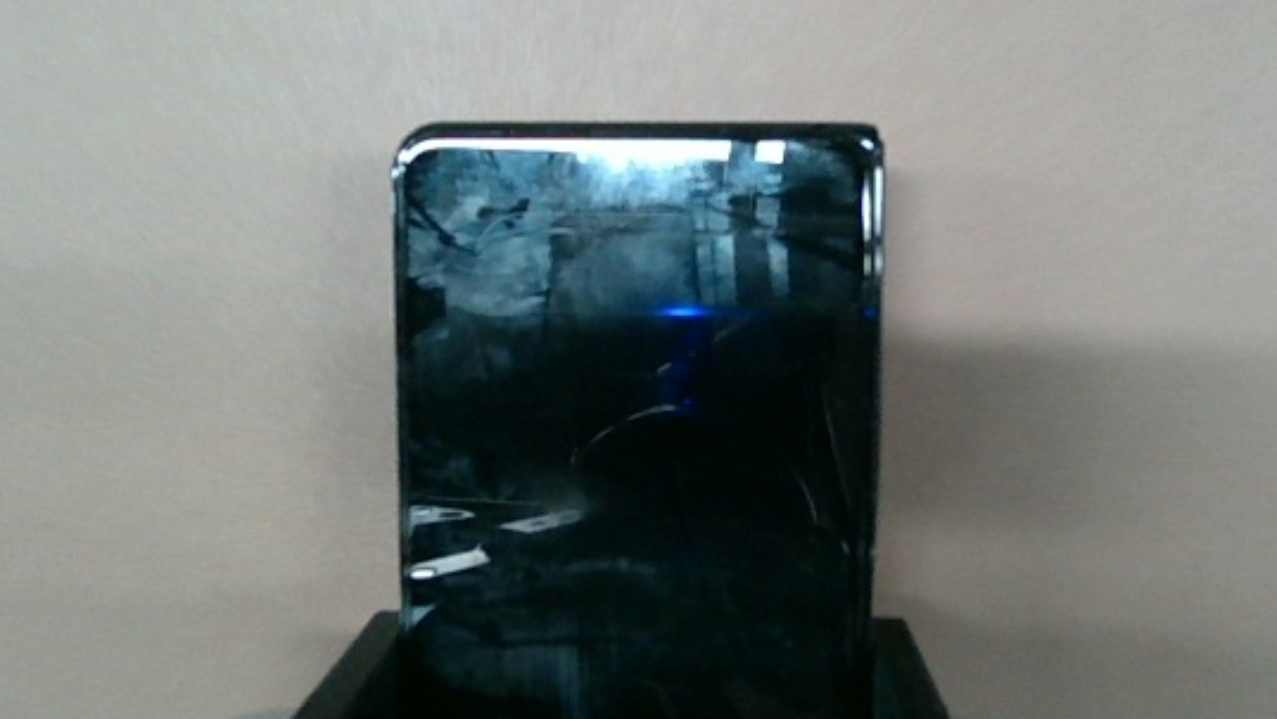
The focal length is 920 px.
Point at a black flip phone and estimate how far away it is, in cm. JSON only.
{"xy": [642, 304], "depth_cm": 12.7}
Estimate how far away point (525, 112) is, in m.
0.159
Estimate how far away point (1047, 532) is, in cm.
16.6
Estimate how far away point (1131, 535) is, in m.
0.166
